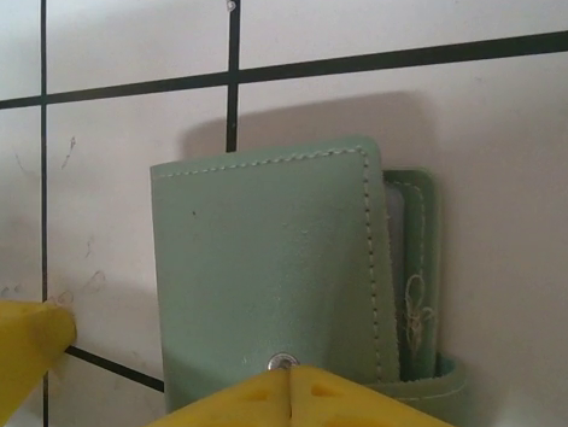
**Range to the card holder located at (262, 263)?
[A] 108 mm
[B] 66 mm**
[A] 108 mm

**Work out how far the surface at (310, 218) is from the camera's viewpoint.
[A] 102 mm
[B] 159 mm
[C] 247 mm**
[A] 102 mm

**Tell me the distance between the camera and the surface at (263, 333).
[A] 209 mm
[B] 108 mm**
[B] 108 mm

**Between the surface at (1, 76) and the surface at (562, 355), which is nearer the lens?
[A] the surface at (562, 355)
[B] the surface at (1, 76)**
[A] the surface at (562, 355)

